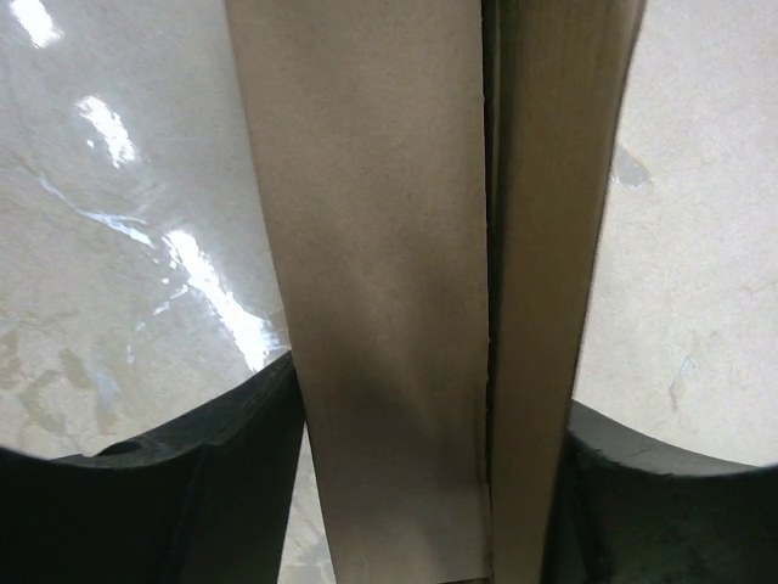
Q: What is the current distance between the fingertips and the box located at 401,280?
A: 5.2 centimeters
